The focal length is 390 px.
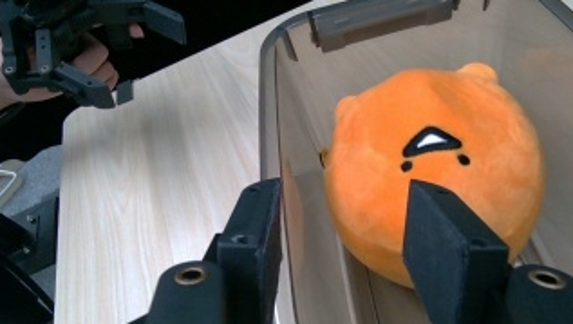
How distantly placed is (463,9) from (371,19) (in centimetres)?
6.1

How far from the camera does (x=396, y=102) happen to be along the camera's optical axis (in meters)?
0.21

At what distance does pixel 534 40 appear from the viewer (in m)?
0.22

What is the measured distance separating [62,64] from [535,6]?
0.32 metres

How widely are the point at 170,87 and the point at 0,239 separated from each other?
114.4 cm

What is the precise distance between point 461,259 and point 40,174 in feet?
6.14

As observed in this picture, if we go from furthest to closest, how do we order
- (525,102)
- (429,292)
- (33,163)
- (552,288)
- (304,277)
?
(33,163), (525,102), (304,277), (429,292), (552,288)

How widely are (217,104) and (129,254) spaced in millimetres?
190

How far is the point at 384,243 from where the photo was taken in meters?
0.19

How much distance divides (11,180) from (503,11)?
186.3cm

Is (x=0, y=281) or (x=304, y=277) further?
(x=0, y=281)

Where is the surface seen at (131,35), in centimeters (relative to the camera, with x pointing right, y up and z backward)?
(-13.9, 11.3, -36.5)

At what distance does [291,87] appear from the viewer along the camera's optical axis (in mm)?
261

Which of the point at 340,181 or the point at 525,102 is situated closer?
the point at 340,181

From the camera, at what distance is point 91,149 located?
460 mm

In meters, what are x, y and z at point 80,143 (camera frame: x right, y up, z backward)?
(-0.242, 0.021, -0.473)

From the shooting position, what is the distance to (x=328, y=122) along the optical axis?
29.5 centimetres

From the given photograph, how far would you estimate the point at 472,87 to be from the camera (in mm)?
216

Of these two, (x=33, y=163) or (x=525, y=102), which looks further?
(x=33, y=163)

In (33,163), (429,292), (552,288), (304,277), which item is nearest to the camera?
(552,288)

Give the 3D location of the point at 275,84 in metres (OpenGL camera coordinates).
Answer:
(-0.006, 0.043, -0.222)

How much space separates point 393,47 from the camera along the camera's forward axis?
0.28 m

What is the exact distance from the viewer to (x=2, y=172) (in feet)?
5.51
